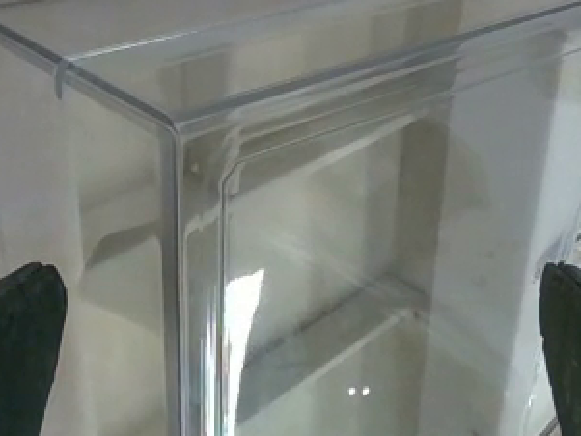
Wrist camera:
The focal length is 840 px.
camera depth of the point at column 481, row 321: 25.4 cm
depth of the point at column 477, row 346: 25.8 cm
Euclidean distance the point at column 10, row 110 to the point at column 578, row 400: 11.0 cm
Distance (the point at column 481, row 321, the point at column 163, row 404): 12.9 cm
